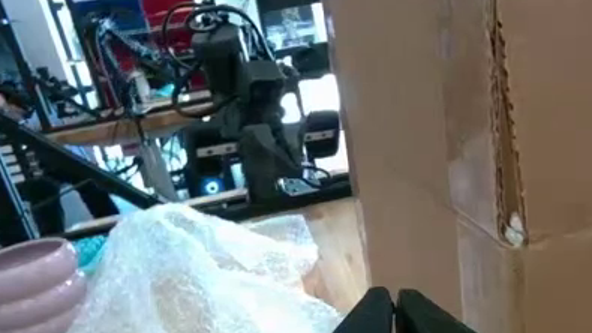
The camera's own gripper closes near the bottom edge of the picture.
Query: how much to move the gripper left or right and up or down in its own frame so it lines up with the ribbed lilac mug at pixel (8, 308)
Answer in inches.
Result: Go 11.7 inches to the left and 5.4 inches down.
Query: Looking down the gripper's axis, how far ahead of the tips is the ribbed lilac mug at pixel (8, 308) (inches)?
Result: Around 9.7 inches to go.
